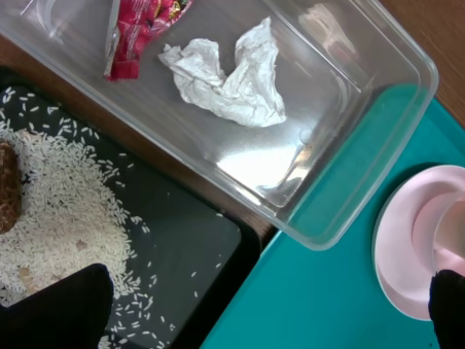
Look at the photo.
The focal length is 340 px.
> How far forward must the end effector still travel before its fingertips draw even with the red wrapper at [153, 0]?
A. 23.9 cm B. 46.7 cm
A.
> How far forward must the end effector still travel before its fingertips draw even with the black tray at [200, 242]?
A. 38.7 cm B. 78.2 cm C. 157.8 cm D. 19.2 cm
D.
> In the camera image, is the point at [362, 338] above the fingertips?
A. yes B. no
B.
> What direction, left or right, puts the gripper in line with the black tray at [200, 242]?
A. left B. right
A.
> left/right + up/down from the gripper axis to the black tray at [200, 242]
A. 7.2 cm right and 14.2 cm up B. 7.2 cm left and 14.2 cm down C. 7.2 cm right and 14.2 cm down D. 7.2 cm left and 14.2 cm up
B.
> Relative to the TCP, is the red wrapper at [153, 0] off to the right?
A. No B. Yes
A.
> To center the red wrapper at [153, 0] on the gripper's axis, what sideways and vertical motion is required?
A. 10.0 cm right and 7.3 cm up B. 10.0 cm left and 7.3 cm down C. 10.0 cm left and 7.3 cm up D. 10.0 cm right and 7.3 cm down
C.
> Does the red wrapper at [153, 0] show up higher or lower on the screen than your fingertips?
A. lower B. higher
B.
